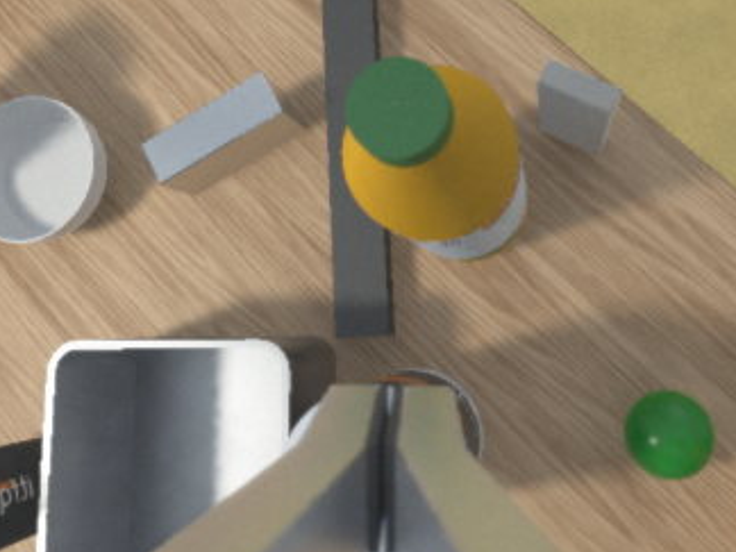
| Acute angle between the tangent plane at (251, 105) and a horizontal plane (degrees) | 0 |
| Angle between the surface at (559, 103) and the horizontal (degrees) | 89 |
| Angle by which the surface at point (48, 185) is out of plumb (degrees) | 90 |
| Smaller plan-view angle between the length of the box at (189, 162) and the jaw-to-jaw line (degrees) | 30 |
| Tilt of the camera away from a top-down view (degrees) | 14 |
